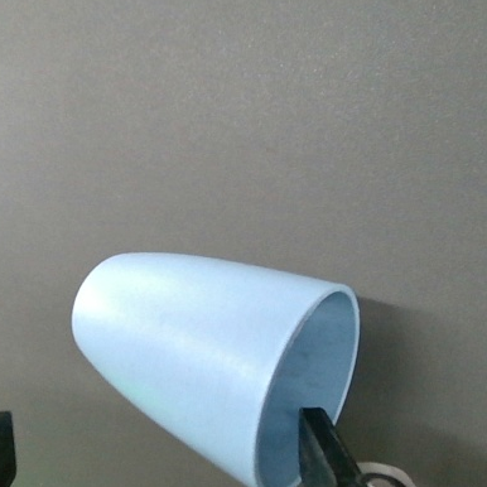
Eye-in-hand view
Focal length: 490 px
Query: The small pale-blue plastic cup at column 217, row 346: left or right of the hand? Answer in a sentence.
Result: To center on the small pale-blue plastic cup at column 217, row 346, the arm must translate right.
